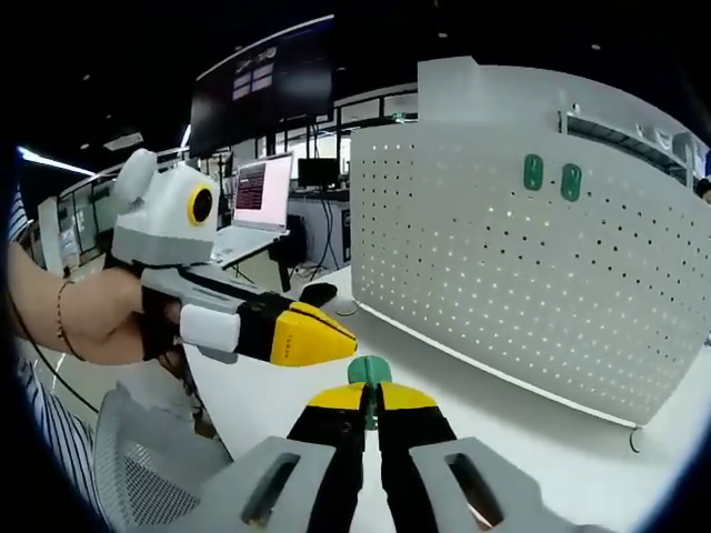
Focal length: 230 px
### Depth of pixel <301, 98> from the viewer?
17.5 in

### Let me know how far beyond pixel <438, 292> pixel <238, 207> sits along the viewing direction.
15.4 in

### What's the range from the camera to pixel <386, 354>?
15.3 in

